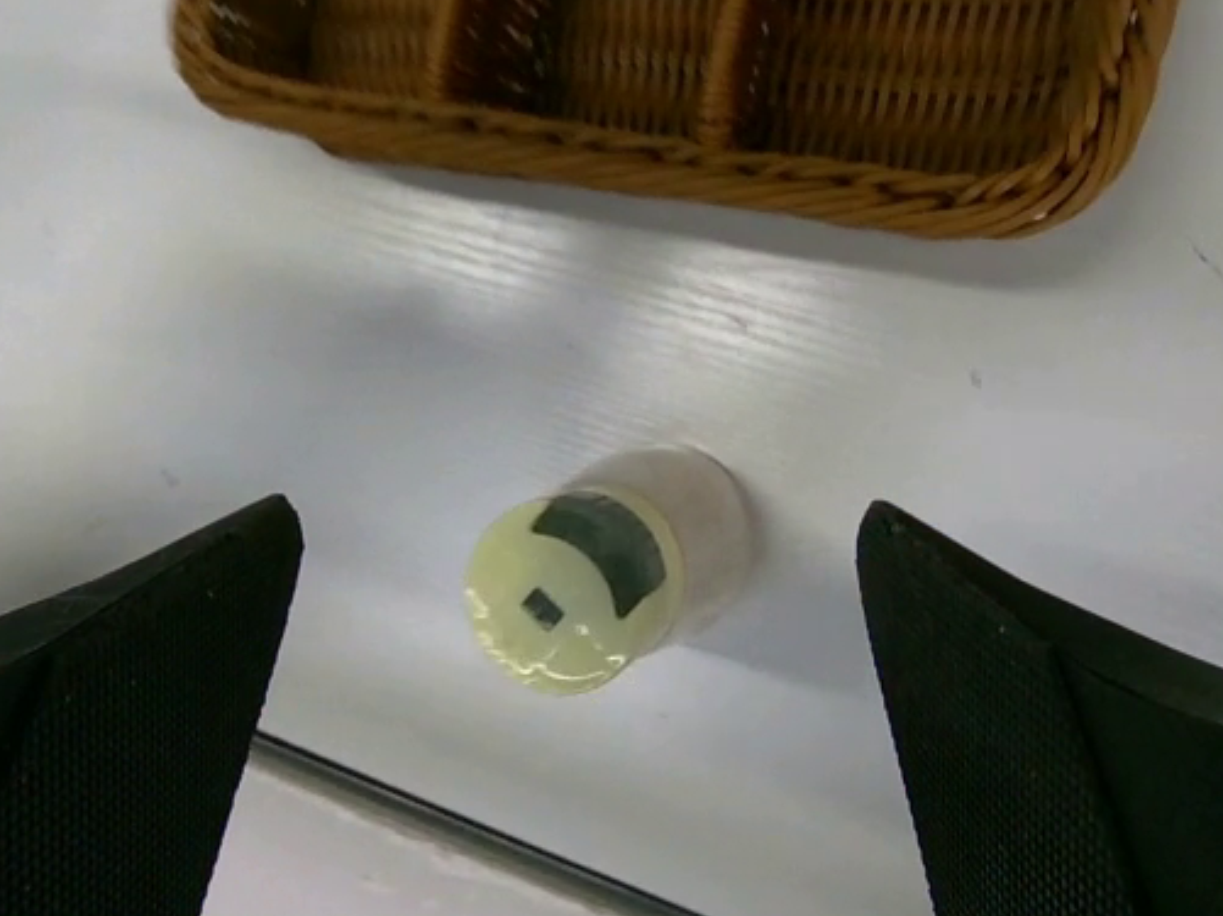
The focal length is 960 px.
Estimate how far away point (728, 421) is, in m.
0.319
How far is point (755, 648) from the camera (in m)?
0.316
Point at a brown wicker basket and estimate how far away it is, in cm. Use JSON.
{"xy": [897, 25], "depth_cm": 29.5}
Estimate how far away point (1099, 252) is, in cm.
28.6
